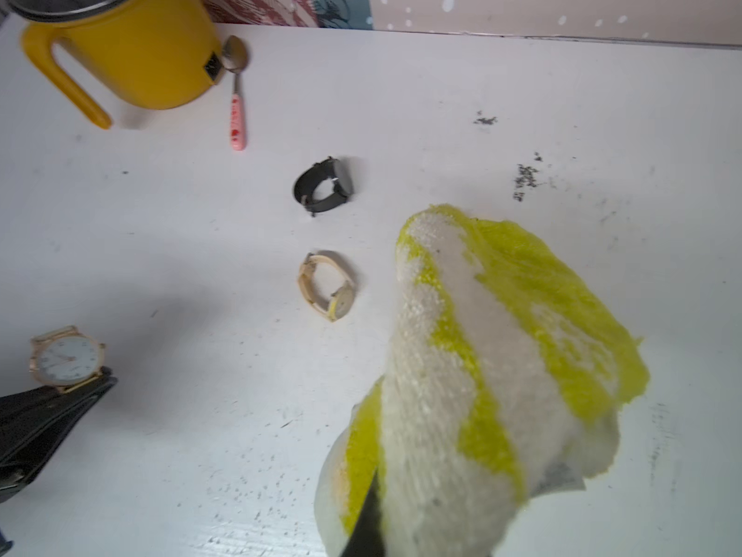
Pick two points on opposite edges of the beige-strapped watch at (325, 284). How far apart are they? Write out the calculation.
Real size ≈ 7.0 cm
Opposite edges: (303, 262), (349, 309)
Size in pixels = √((349 − 303)² + (309 − 262)²) = 66 px
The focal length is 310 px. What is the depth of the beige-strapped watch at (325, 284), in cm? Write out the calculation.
Distance from the camera = focal length × real size ÷ size in pixels = 310 × 7.0 ÷ 66 = 32.9 cm
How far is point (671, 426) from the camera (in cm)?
28.4
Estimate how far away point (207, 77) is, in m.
0.422
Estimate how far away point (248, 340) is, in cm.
32.6
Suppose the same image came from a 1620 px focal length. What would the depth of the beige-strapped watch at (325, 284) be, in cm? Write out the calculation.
Distance from the camera = focal length × real size ÷ size in pixels = 1620 × 7.0 ÷ 66 = 171.8 cm
